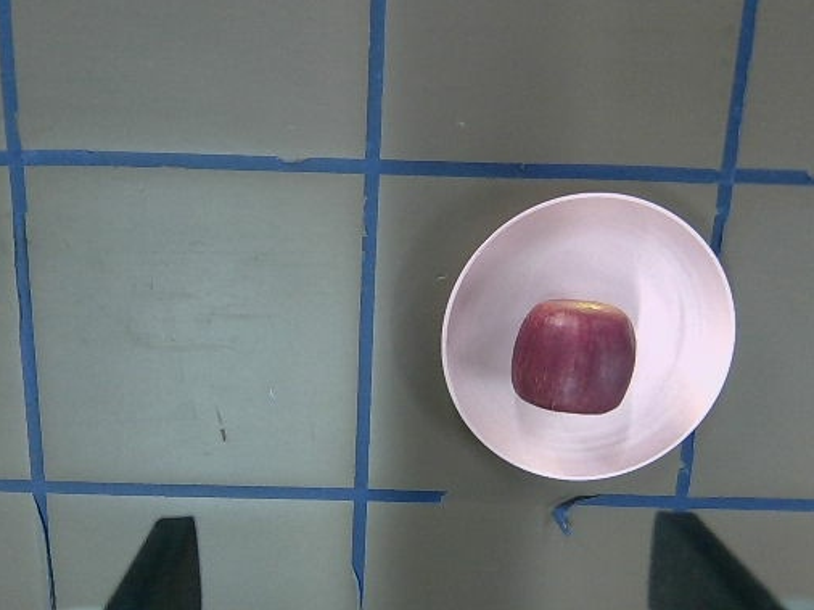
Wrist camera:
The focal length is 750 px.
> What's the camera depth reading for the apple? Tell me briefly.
Close to 0.453 meters.
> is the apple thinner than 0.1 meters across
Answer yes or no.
Yes
